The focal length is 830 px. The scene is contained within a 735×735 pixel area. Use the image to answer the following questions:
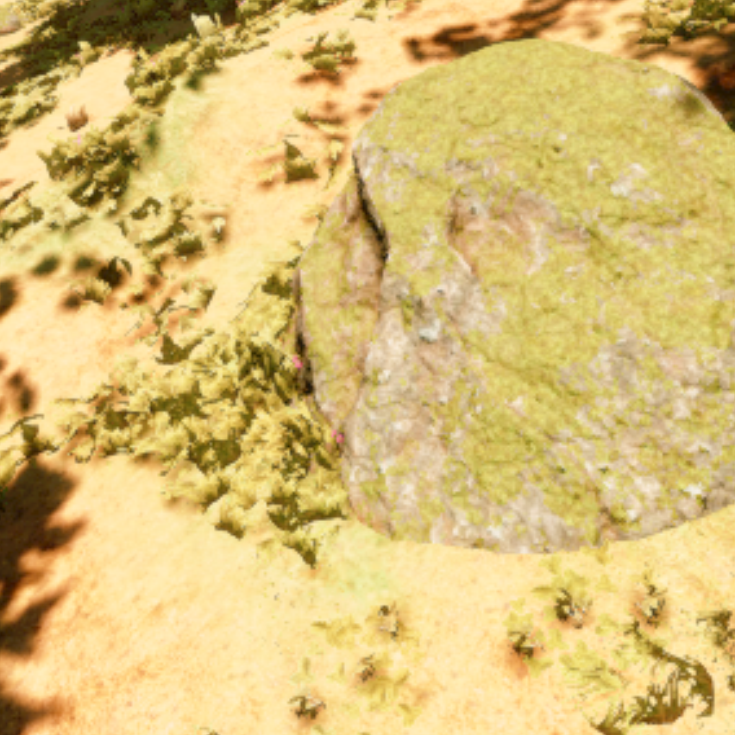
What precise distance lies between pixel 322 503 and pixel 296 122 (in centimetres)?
395

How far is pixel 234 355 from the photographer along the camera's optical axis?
225 inches

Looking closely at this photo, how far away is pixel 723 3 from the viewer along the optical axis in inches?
281

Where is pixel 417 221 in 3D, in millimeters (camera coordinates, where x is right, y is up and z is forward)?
(240, 804, 4685)

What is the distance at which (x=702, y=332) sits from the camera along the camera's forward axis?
416cm

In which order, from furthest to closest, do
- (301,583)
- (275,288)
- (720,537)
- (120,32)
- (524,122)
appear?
(120,32)
(275,288)
(524,122)
(301,583)
(720,537)

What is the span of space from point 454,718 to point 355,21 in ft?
22.4

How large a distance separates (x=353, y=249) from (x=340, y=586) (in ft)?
6.79

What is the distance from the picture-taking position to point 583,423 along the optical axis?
412 cm

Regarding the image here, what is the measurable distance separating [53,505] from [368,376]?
2.33 meters

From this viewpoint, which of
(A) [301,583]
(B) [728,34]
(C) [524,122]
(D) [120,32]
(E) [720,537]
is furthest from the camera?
(D) [120,32]

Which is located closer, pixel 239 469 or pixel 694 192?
pixel 694 192

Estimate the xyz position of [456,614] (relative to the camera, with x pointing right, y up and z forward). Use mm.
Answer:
(374, -1130, 3893)

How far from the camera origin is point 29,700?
13.4 ft

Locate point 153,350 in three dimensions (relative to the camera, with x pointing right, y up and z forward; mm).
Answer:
(-1655, 126, 6141)

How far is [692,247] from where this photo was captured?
171 inches

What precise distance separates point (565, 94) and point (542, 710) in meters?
3.16

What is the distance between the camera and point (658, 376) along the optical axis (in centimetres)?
411

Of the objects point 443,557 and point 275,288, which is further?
point 275,288

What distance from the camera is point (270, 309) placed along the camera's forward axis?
237 inches

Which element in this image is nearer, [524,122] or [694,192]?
[694,192]

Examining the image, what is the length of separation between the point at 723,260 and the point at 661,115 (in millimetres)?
883

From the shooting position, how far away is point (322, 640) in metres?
3.95
